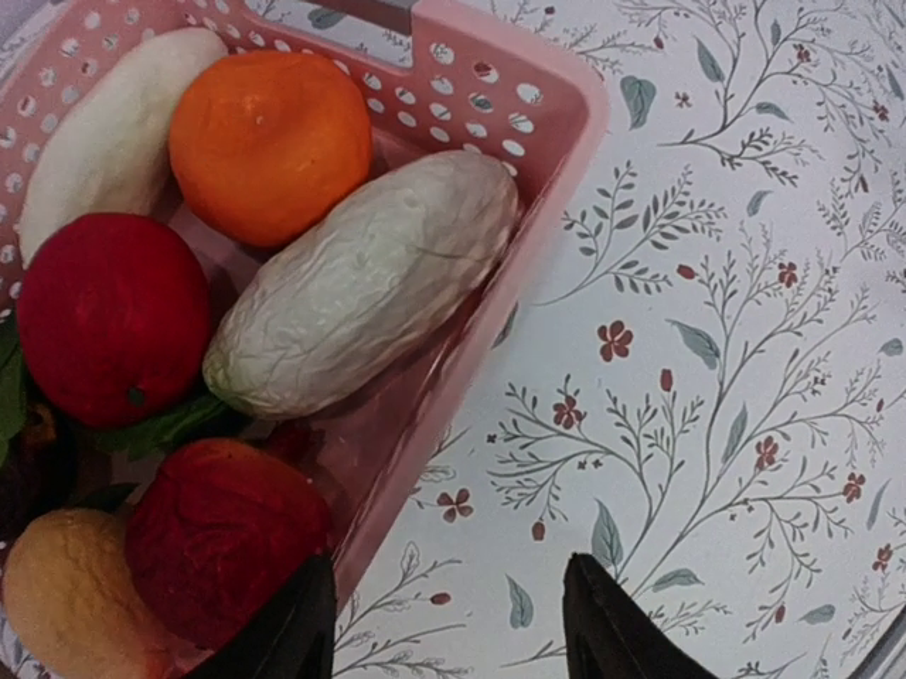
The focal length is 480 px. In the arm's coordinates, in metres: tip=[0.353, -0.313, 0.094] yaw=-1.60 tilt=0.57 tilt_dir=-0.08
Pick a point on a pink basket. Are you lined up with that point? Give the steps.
Pink basket: pixel (486, 88)
Going straight down, the gripper lands at: (443, 491)
Offset right in the image ~ 0.011 m
Offset up in the image ~ 0.130 m
Image right, in the arm's axes = (cos(yaw), sin(yaw)) = (cos(-1.60), sin(-1.60)) = (-0.029, -1.000)
Image up, in the arm's axes = (-sin(yaw), cos(yaw)) = (1.000, -0.029)
Move = offset right * image right + offset up * image up = 0.011 * (-0.029, -1.000) + 0.130 * (1.000, -0.029) = (0.130, -0.015) m
New position = tip + move = (0.353, -0.313) + (0.130, -0.015) = (0.483, -0.328) m
Length of the move = sqrt(0.130**2 + (-0.015)**2) = 0.131 m
Lined up (within 0.02 m)? 0.131 >= 0.02, so no
